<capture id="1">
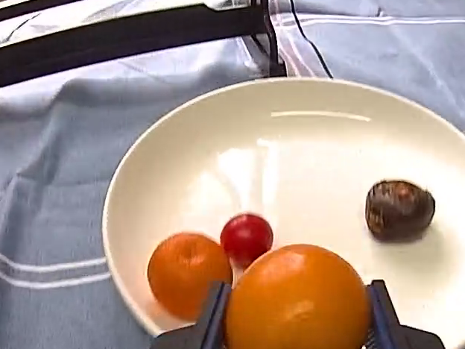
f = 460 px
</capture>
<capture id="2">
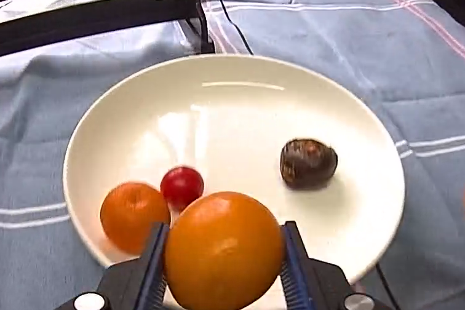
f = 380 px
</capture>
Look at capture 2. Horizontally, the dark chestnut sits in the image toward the right.
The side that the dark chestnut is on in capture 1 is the right.
